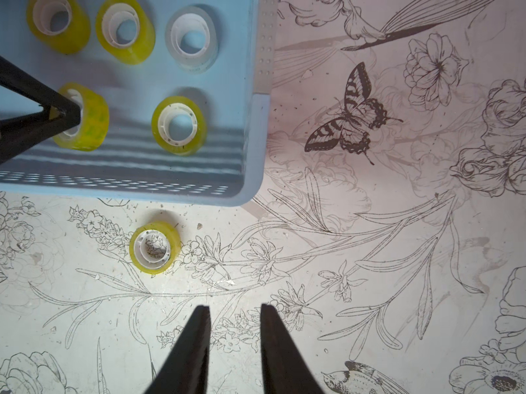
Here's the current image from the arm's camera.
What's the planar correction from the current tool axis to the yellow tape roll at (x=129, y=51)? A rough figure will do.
10 cm to the left, 11 cm up.
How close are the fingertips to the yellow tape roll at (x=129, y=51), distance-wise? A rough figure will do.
23 cm.
